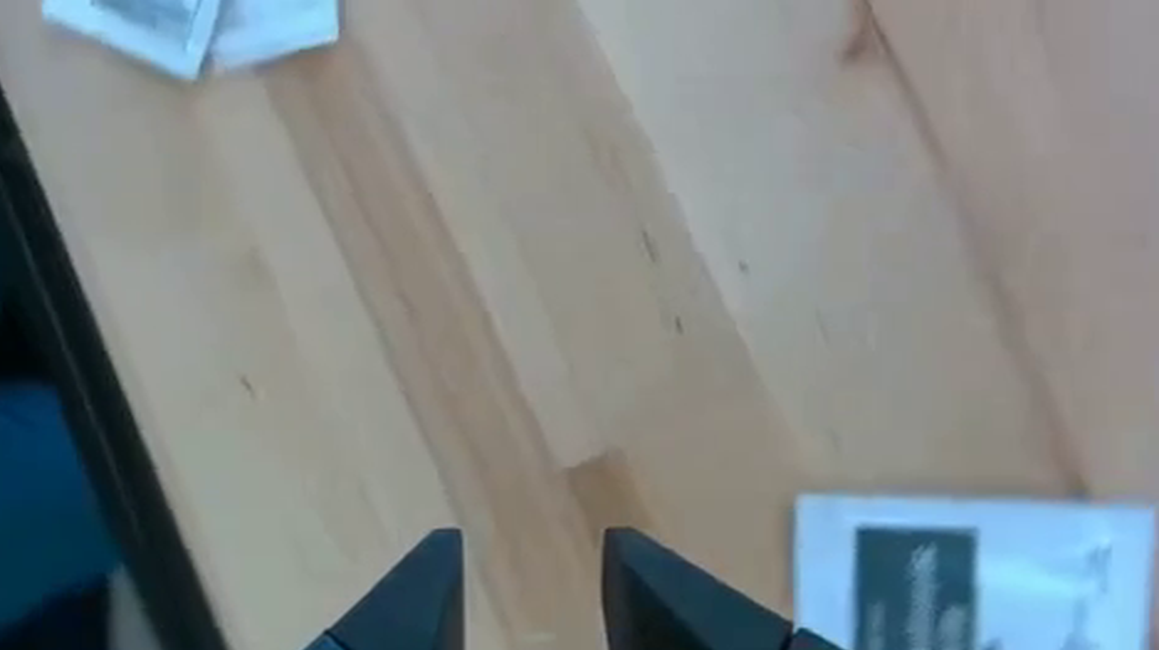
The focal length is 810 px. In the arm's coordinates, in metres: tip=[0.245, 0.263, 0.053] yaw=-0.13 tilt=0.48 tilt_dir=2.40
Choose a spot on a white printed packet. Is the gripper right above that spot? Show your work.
White printed packet: pixel (984, 596)
Where the gripper would land: (639, 501)
Error right in the image: about 0.062 m
Error up in the image: about -0.014 m
Image right, in the arm's axes = (cos(yaw), sin(yaw)) = (cos(-0.13), sin(-0.13)) = (0.992, -0.130)
Image up, in the arm's axes = (-sin(yaw), cos(yaw)) = (0.130, 0.992)
Move = error right * image right + error up * image up = 0.062 * (0.992, -0.130) + (-0.014) * (0.130, 0.992) = (0.060, -0.022) m
New position = tip + move = (0.245, 0.263) + (0.060, -0.022) = (0.305, 0.241) m
Length of the move = sqrt(0.060^2 + (-0.022)^2) = 0.064 m
Lined up (within 0.02 m)? 0.064 >= 0.02, so no
